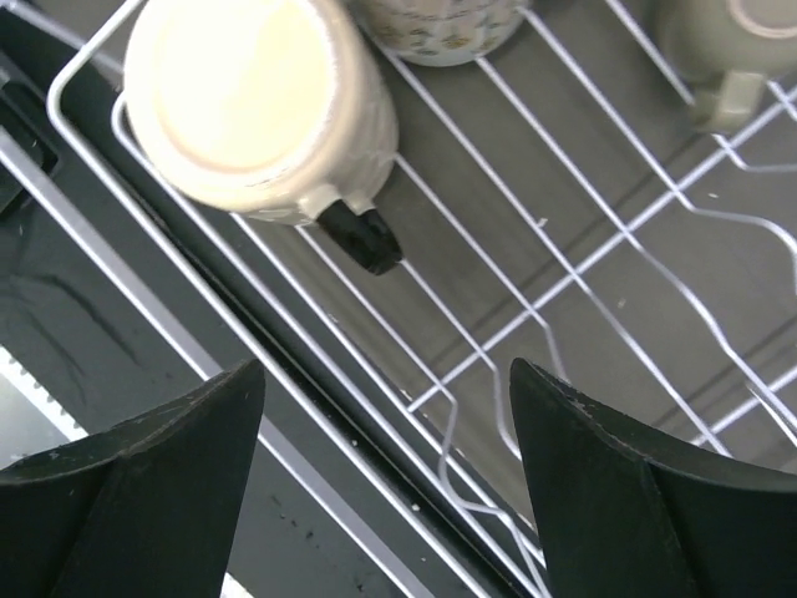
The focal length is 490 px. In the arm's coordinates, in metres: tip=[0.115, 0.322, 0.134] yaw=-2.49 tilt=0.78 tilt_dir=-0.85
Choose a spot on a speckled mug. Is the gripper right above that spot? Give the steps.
Speckled mug: at (430, 31)
Spot straight below the gripper: (402, 319)
Gap right in the image ≈ 0.013 m
Gap up in the image ≈ 0.122 m
Image right, in the arm's axes = (cos(yaw), sin(yaw)) = (cos(-2.49), sin(-2.49)) = (-0.795, -0.606)
Image up, in the arm's axes = (-sin(yaw), cos(yaw)) = (0.606, -0.795)
Move = gap right * image right + gap up * image up = 0.013 * (-0.795, -0.606) + 0.122 * (0.606, -0.795) = (0.064, -0.105) m
Goal = tip + move = (0.115, 0.322) + (0.064, -0.105) = (0.179, 0.217) m
Length of the move = sqrt(0.064^2 + (-0.105)^2) = 0.123 m
Lined up (within 0.02 m)? 0.123 >= 0.02, so no
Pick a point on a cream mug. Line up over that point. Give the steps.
Cream mug: at (262, 112)
Spot straight below the gripper: (402, 319)
Gap right in the image ≈ -0.042 m
Gap up in the image ≈ 0.081 m
Image right, in the arm's axes = (cos(yaw), sin(yaw)) = (cos(-2.49), sin(-2.49)) = (-0.795, -0.606)
Image up, in the arm's axes = (-sin(yaw), cos(yaw)) = (0.606, -0.795)
Move = gap right * image right + gap up * image up = -0.042 * (-0.795, -0.606) + 0.081 * (0.606, -0.795) = (0.082, -0.039) m
Goal = tip + move = (0.115, 0.322) + (0.082, -0.039) = (0.197, 0.283) m
Length of the move = sqrt(0.082^2 + (-0.039)^2) = 0.091 m
Lined up before moving (within 0.02 m)? 0.091 >= 0.02, so no
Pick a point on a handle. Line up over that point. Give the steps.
Handle: at (364, 236)
Spot straight below the gripper: (402, 319)
Gap right in the image ≈ -0.011 m
Gap up in the image ≈ 0.043 m
Image right, in the arm's axes = (cos(yaw), sin(yaw)) = (cos(-2.49), sin(-2.49)) = (-0.795, -0.606)
Image up, in the arm's axes = (-sin(yaw), cos(yaw)) = (0.606, -0.795)
Move = gap right * image right + gap up * image up = -0.011 * (-0.795, -0.606) + 0.043 * (0.606, -0.795) = (0.035, -0.028) m
Goal = tip + move = (0.115, 0.322) + (0.035, -0.028) = (0.150, 0.294) m
Length of the move = sqrt(0.035^2 + (-0.028)^2) = 0.045 m
Lined up before moving (within 0.02 m)? 0.045 >= 0.02, so no
